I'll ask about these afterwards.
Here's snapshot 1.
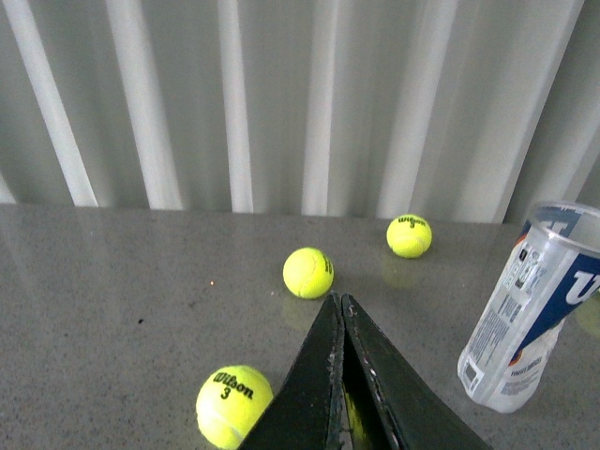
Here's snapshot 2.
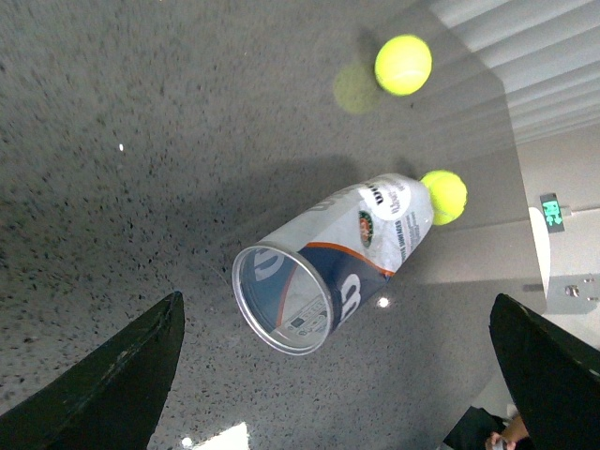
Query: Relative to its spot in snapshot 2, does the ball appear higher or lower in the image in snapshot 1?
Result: lower
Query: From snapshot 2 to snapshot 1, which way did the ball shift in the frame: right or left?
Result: left
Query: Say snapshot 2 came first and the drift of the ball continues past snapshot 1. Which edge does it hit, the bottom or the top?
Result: the bottom
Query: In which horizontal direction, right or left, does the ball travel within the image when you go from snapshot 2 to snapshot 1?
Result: left
